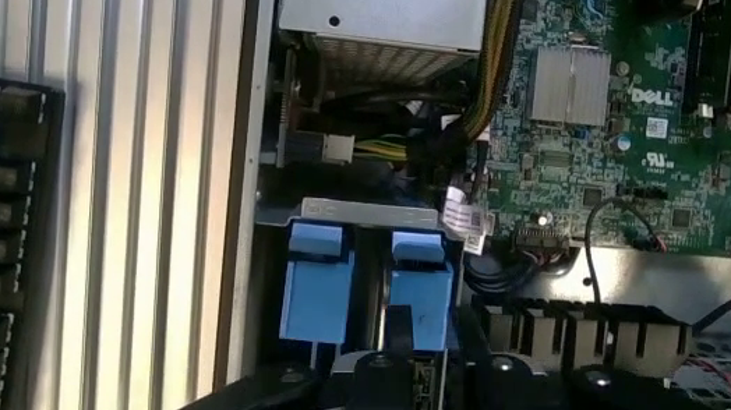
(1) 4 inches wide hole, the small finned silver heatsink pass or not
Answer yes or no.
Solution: Yes.
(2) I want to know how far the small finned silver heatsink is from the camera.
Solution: ~12.4 inches.
